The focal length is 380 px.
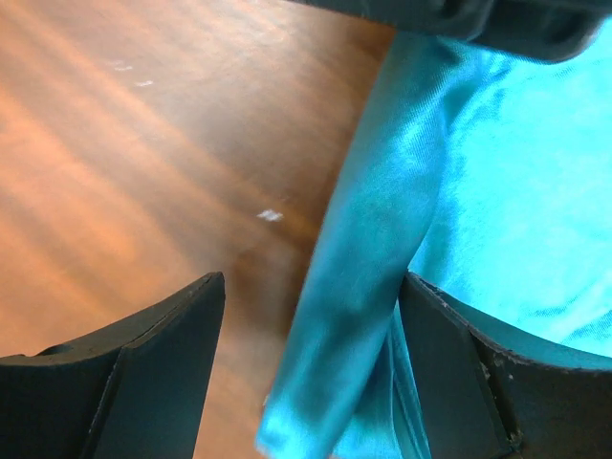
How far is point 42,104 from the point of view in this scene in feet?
0.52

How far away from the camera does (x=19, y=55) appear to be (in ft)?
0.51

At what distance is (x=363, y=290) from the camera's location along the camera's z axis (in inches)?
5.58

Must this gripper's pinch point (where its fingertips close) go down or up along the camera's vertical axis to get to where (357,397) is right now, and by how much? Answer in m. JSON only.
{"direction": "down", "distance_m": 0.048}

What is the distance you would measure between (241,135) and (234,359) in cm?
10.2

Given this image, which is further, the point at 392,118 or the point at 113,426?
the point at 392,118

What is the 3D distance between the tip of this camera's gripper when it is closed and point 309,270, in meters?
0.004

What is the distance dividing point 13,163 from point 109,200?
0.154 feet

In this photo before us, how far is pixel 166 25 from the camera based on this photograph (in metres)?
0.15

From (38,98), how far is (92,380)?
0.15 meters

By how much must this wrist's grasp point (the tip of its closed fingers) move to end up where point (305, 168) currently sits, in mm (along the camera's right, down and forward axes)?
(-2, -45, 5)

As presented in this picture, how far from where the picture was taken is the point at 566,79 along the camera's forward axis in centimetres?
13.7

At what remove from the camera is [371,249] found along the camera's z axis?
13.8 centimetres

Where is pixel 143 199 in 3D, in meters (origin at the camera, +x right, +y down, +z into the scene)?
(-0.074, -0.016, 0.164)

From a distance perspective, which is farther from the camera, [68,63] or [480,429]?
[68,63]

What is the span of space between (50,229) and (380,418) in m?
0.17

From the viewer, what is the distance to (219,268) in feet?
0.55

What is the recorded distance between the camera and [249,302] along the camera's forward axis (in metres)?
0.17

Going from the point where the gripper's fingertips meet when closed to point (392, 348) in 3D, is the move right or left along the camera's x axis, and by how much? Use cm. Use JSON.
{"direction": "right", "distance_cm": 3.5}

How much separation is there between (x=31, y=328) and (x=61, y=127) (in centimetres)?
10.1

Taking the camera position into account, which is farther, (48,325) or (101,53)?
(48,325)

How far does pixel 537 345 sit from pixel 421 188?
0.07 metres

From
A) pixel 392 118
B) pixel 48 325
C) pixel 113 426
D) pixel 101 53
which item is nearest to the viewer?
pixel 113 426

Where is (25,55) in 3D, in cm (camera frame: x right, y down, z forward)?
(-12.0, -7.5, 15.5)

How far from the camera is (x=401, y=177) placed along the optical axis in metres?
0.13

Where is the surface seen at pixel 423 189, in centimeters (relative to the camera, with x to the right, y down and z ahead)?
(4.0, -1.7, 13.6)

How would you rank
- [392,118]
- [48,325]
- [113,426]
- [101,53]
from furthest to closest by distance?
1. [48,325]
2. [101,53]
3. [392,118]
4. [113,426]
